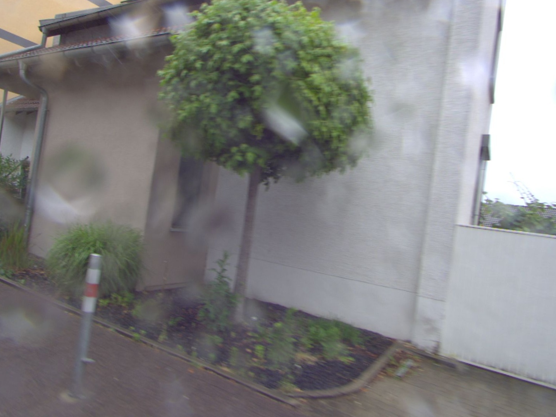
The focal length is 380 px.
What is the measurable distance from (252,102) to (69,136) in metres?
4.65

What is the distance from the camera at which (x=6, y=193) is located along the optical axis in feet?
22.7

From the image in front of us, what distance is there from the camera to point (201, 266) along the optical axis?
678 centimetres

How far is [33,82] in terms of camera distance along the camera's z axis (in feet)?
24.8

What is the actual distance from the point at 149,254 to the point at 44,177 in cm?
308

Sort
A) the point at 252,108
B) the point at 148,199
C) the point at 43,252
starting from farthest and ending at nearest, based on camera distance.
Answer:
1. the point at 43,252
2. the point at 148,199
3. the point at 252,108

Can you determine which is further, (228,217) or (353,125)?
(228,217)

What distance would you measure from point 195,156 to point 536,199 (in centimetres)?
1014

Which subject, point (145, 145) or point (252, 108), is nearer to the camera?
point (252, 108)

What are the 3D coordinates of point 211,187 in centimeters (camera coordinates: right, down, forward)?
(-120, -36, 681)

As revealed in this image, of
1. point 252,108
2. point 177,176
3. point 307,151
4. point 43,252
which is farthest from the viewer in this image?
point 43,252

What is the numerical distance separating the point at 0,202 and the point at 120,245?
340cm

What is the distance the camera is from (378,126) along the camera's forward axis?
5.58 m

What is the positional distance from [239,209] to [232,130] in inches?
118

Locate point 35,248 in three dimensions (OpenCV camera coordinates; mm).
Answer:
(-4540, 722, 6981)

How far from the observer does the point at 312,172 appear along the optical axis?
14.0 ft

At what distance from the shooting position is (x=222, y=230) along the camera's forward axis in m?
6.80

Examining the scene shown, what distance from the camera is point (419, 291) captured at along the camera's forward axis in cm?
513

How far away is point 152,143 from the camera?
568 cm

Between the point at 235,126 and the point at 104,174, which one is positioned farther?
the point at 104,174

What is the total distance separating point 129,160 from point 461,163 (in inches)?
186

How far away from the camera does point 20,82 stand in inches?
308

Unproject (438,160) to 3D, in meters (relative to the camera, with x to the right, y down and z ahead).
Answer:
(2.07, -0.59, 5.03)
